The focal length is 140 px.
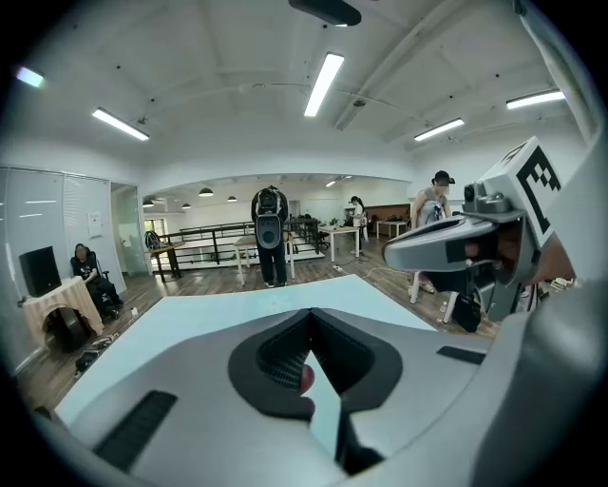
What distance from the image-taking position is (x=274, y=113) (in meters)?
2.666

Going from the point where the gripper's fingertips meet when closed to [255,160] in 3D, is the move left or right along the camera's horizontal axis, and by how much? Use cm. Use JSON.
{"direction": "left", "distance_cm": 115.9}

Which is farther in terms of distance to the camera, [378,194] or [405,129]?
[378,194]

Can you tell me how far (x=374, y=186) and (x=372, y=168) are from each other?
2.452 meters

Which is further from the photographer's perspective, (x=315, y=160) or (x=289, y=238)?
(x=315, y=160)

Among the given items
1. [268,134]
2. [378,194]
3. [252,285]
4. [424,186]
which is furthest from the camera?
[378,194]

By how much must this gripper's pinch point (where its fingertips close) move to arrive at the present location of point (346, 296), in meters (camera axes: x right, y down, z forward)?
(0.180, 0.207, 0.531)

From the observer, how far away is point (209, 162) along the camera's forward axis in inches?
103.84

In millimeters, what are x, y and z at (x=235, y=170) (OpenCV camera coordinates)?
(-1584, -1571, 2814)

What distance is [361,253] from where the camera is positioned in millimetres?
3823

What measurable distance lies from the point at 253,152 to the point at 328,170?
1.809m

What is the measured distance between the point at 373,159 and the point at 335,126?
54.56 inches

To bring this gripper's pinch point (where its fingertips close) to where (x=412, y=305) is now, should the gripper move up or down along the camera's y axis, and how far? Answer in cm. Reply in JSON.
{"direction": "down", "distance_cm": 76.1}

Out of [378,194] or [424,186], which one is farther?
[378,194]

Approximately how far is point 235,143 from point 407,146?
5.017 m

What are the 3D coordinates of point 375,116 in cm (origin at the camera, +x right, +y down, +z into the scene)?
(167.2, -302.0, 261.5)

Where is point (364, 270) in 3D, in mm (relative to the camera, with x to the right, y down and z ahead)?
(1142, 578, 2691)

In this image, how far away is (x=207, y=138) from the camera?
8.183 ft

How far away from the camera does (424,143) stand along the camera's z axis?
3.070 metres

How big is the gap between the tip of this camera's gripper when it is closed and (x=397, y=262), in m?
0.085

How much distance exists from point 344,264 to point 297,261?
111.7 centimetres

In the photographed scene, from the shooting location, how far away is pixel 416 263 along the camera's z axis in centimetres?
10.9

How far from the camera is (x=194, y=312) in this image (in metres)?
0.525

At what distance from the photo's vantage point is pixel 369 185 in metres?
5.650

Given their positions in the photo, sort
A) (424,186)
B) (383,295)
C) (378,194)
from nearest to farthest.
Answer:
1. (383,295)
2. (424,186)
3. (378,194)

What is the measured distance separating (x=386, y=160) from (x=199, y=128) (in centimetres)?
499.8

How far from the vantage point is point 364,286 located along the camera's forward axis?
70.8 cm
